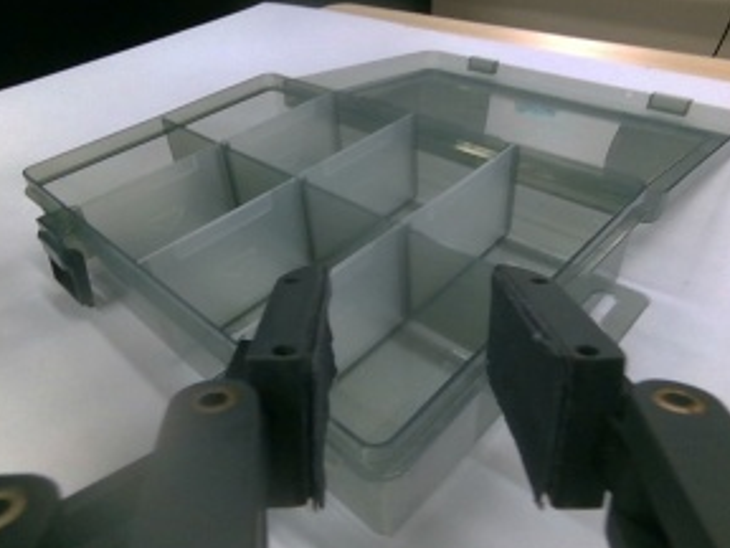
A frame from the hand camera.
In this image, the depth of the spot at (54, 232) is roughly 7.8 in.
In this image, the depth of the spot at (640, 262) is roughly 8.2 in.
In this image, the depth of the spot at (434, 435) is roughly 4.7 in.
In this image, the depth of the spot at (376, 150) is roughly 8.7 in.
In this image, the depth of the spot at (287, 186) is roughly 7.6 in.
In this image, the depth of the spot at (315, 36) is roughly 18.4 in.
